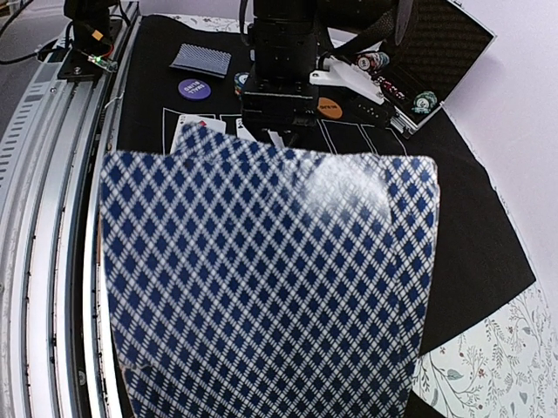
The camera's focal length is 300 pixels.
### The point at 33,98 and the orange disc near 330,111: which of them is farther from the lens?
The farther one is the orange disc near 330,111.

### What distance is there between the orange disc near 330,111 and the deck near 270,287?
Close to 43.9 cm.

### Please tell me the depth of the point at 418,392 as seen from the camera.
Looks like 25.8 cm.

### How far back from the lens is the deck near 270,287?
5.3 cm, roughly.

